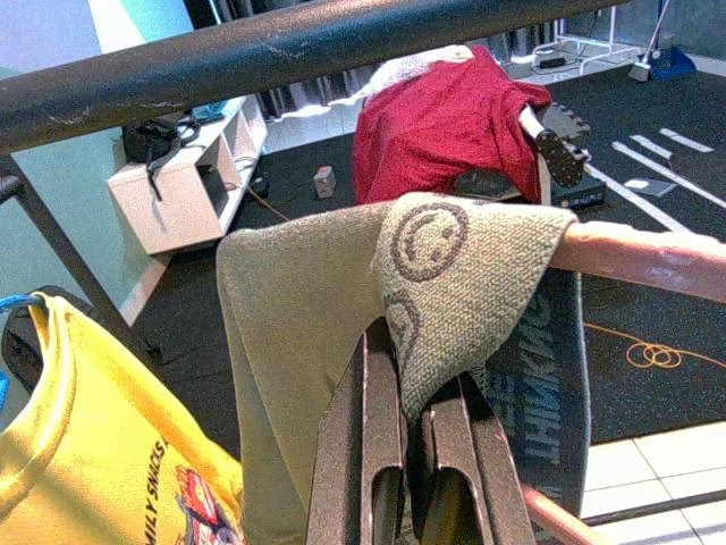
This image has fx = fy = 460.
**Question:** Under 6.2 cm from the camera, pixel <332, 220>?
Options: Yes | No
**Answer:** No

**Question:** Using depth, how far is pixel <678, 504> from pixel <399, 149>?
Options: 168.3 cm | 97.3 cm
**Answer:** 97.3 cm

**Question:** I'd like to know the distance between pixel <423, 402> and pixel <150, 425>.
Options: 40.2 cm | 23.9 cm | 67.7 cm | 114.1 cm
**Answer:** 40.2 cm

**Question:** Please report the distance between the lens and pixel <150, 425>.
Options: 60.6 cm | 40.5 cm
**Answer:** 40.5 cm

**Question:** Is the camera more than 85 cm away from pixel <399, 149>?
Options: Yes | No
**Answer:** Yes

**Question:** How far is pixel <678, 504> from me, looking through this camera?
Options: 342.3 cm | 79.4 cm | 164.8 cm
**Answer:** 79.4 cm

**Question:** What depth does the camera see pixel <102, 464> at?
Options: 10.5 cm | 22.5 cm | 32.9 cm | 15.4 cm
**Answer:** 32.9 cm

